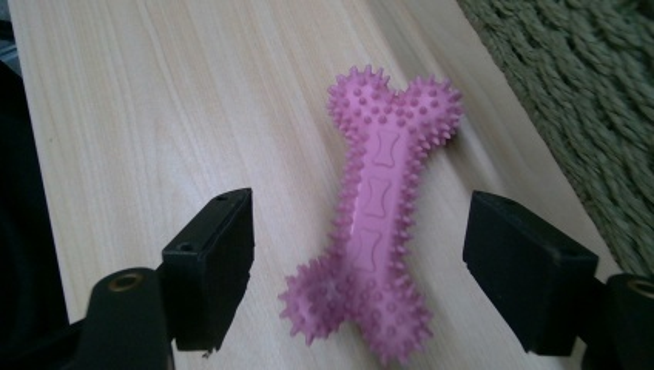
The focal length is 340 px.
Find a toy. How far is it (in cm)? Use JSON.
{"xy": [381, 208], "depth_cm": 13.0}
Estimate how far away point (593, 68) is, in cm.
12.1
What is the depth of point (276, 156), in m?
0.169
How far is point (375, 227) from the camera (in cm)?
12.9
